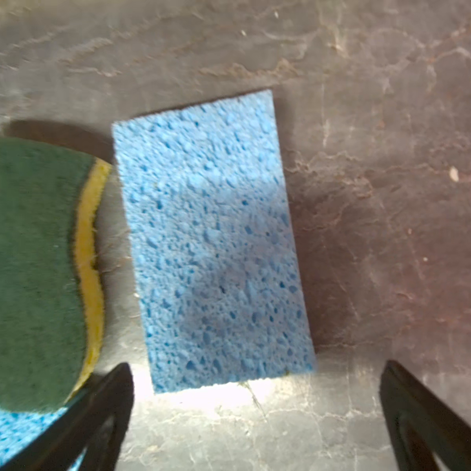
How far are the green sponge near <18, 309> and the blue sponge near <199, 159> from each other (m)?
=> 0.10 metres
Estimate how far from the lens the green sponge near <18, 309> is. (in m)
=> 0.11 metres
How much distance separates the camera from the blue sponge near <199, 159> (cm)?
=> 12 centimetres
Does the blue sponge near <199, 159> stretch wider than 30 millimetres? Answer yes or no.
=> yes
